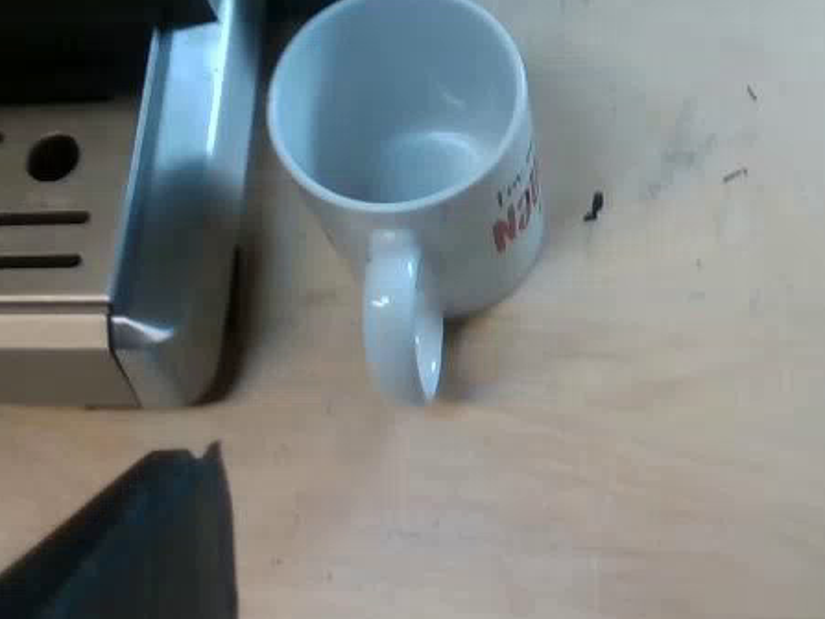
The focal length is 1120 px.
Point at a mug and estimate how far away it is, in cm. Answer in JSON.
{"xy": [406, 137], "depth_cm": 42.9}
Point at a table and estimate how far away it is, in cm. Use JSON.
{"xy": [757, 340], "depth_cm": 40.8}
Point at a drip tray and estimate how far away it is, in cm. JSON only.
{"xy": [176, 248], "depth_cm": 38.2}
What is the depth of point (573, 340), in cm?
41.3
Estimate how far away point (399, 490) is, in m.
0.397
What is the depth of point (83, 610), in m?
0.080
